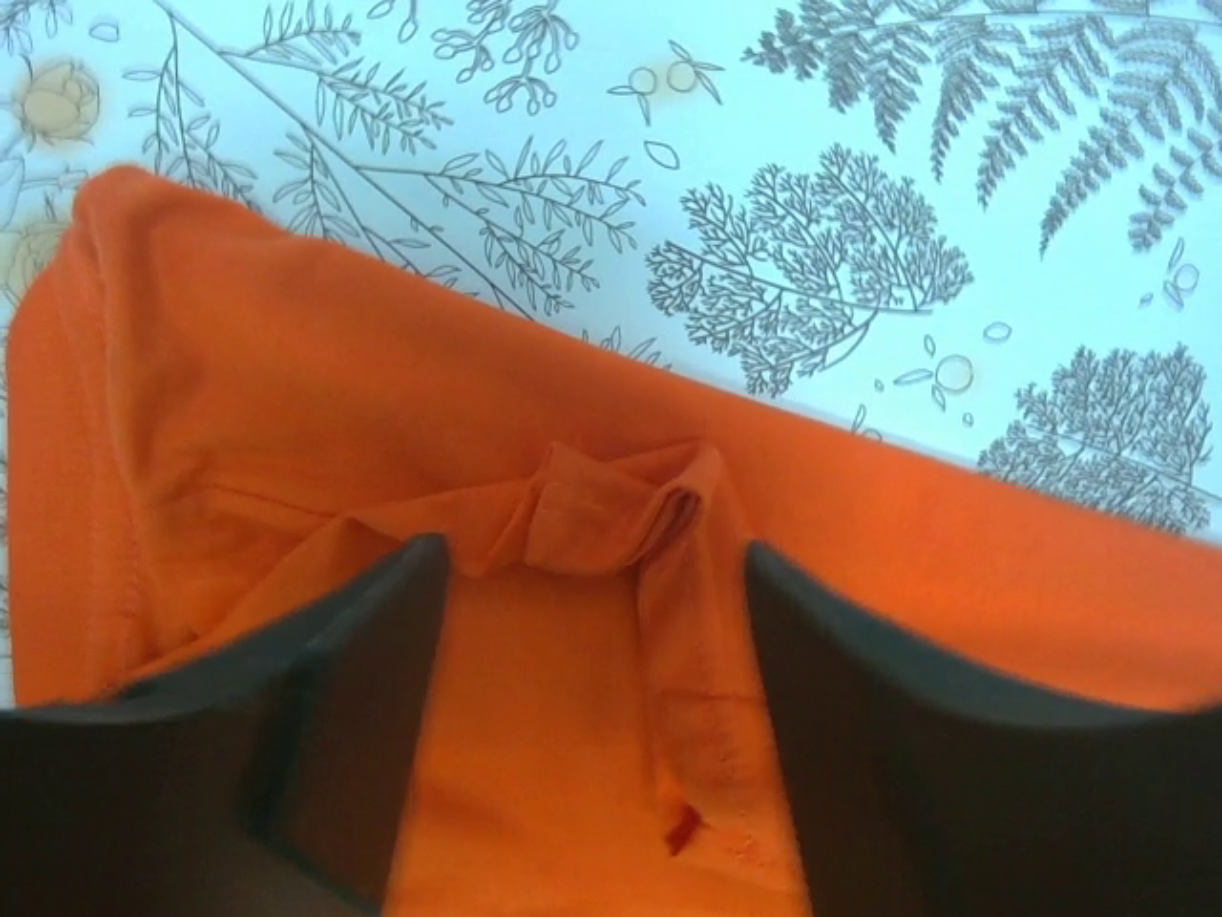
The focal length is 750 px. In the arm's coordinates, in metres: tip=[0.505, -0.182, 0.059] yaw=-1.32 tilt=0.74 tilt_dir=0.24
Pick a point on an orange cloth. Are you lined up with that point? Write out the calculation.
Orange cloth: at (252, 405)
Where the gripper would land if lowered vertically: (589, 539)
Gap right in the picture ~ -0.076 m
Gap up in the picture ~ 0.029 m
Picture right, in the arm's axes = (cos(yaw), sin(yaw)) = (cos(-1.32), sin(-1.32)) = (0.248, -0.969)
Picture up, in the arm's axes = (-sin(yaw), cos(yaw)) = (0.969, 0.248)
Move = gap right * picture right + gap up * picture up = -0.076 * (0.248, -0.969) + 0.029 * (0.969, 0.248) = (0.009, 0.081) m
New position = tip + move = (0.505, -0.182) + (0.009, 0.081) = (0.514, -0.101) m
Distance to move = sqrt(0.009**2 + 0.081**2) = 0.081 m
Lined up (within 0.02 m)? 0.081 >= 0.02, so no
